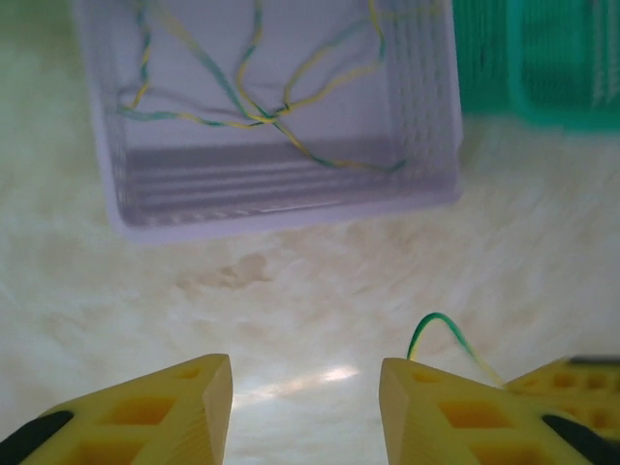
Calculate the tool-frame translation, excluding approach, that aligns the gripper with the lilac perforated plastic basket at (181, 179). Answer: 9.9 cm to the left, 2.0 cm down
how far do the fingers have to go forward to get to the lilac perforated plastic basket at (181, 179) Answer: 22.0 cm
